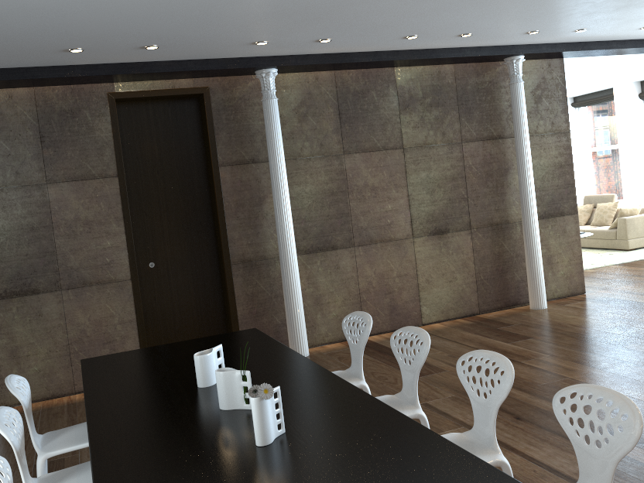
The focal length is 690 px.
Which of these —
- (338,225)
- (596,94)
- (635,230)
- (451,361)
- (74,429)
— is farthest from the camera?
(596,94)

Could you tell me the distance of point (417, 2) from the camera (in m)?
5.24

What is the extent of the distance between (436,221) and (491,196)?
0.79 metres

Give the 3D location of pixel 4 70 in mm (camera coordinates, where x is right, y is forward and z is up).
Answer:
(-2711, 5783, 1456)

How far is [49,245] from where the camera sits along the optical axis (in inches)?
250

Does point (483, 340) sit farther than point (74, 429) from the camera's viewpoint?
Yes

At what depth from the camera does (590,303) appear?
7.94 meters

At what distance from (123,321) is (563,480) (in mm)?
4380

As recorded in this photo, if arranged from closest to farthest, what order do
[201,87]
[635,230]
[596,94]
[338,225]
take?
[201,87]
[338,225]
[635,230]
[596,94]

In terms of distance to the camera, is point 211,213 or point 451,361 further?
point 211,213

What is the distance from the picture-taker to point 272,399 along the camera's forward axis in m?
2.66

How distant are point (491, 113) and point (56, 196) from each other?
15.9 ft

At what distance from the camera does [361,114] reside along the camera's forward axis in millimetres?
7420

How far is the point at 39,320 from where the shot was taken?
20.8ft

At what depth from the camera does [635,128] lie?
43.0 ft

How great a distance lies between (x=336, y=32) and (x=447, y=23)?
1.02 meters

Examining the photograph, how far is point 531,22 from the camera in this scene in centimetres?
646

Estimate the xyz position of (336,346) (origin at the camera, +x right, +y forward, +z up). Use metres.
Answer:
(0.15, 7.26, -1.10)

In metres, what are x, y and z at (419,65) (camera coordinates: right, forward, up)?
(1.08, 7.57, 1.95)

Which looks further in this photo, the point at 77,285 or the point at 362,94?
the point at 362,94

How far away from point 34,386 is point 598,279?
23.6ft

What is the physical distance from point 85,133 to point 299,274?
255cm

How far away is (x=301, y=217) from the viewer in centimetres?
722
